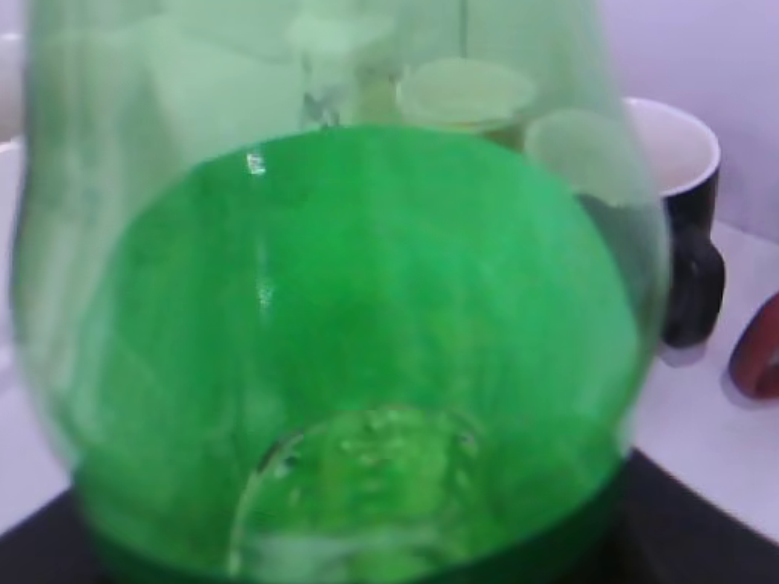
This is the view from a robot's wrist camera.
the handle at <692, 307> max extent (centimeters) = 5
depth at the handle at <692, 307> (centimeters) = 30
